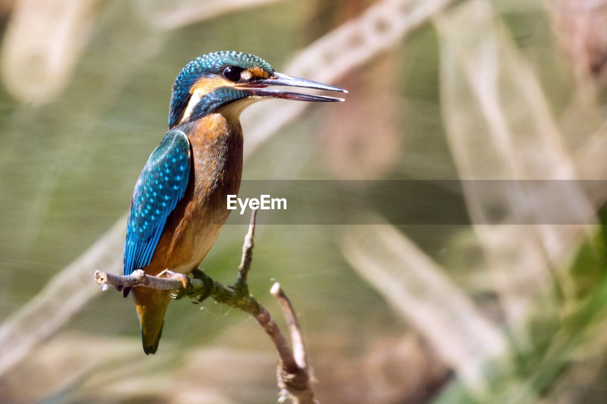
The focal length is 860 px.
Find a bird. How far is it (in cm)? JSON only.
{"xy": [195, 173], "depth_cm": 34.4}
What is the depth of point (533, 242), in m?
0.441
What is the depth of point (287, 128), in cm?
42.2
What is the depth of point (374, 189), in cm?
43.0
